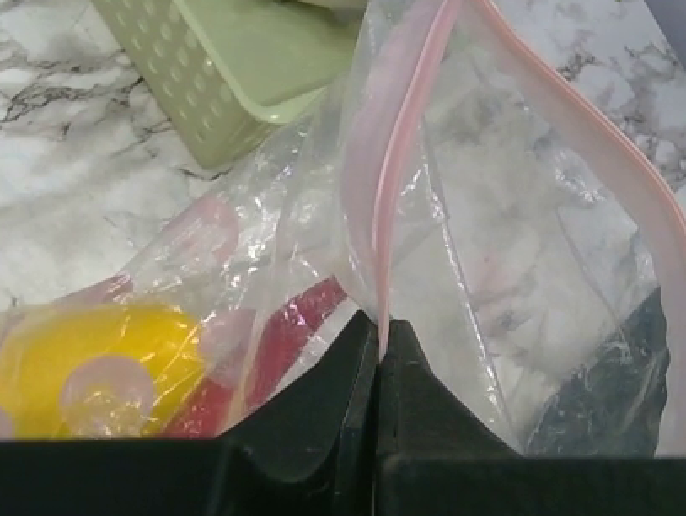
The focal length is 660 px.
| more distant of pixel [16, 370] / pixel [624, 387] | pixel [624, 387] |
| farther item, pixel [90, 0] vs pixel [294, 37] | pixel [294, 37] |
| pixel [597, 22] depth | 63 centimeters |
| est. distance pixel [624, 387] to pixel [16, 370] | 42 centimeters |
| spatial distance pixel [90, 0] to pixel [597, 22] | 48 centimeters |
| pixel [105, 196] z distance from camera | 35 centimeters |
| spatial distance pixel [294, 37] to pixel [100, 456] | 43 centimeters |
| depth reading for pixel [100, 456] | 3 centimeters |
